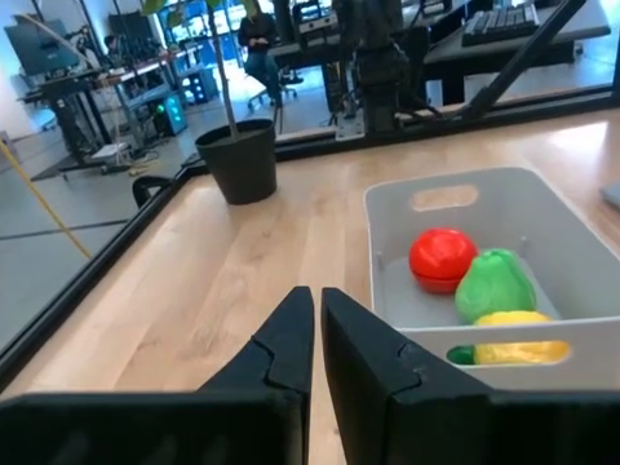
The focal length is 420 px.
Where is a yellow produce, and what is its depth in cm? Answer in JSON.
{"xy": [514, 353], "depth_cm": 23.5}
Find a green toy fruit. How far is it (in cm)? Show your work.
Pixel: (494, 289)
Edges: (485, 252), (497, 310)
Span in the image = √((497 − 485)² + (310 − 252)²) = 59 px
Physical span ≈ 3.9 cm
Depth = focal length × physical span / span in the image = 420 × 3.9 / 59 = 27.8 cm
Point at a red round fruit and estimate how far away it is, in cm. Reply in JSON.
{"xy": [442, 251], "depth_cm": 33.5}
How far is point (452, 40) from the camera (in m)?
1.02
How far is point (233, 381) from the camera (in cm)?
6.1
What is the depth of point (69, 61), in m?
3.76
